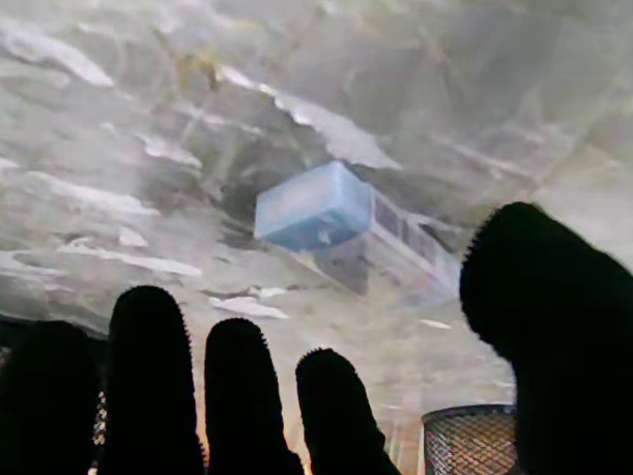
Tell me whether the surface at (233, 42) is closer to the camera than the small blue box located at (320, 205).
Yes
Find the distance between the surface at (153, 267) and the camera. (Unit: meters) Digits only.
0.146
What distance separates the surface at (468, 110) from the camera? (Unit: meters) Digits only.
0.092
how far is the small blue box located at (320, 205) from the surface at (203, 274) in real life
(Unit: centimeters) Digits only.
5.7
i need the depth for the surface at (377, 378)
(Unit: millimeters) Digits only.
241
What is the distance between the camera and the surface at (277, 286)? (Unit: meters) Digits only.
0.155
